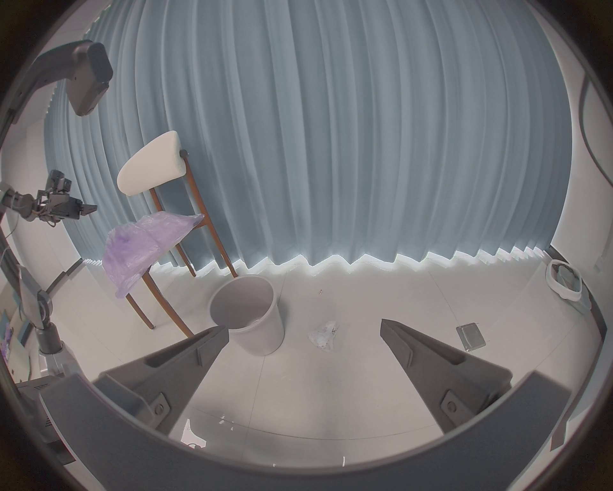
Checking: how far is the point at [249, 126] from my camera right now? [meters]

0.544 meters

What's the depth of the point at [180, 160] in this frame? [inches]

19.8 inches

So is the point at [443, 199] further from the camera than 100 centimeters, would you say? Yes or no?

No

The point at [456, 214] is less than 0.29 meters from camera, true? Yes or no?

No

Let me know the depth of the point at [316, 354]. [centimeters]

50.8 centimeters

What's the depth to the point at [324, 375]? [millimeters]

447 millimeters

